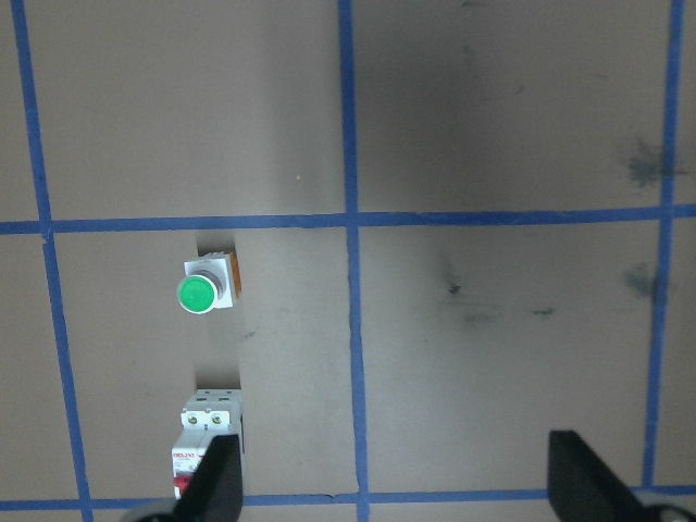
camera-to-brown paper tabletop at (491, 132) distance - 38 cm
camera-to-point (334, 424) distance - 42 cm
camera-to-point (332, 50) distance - 37 cm
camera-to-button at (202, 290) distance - 35 cm
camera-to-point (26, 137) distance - 38 cm
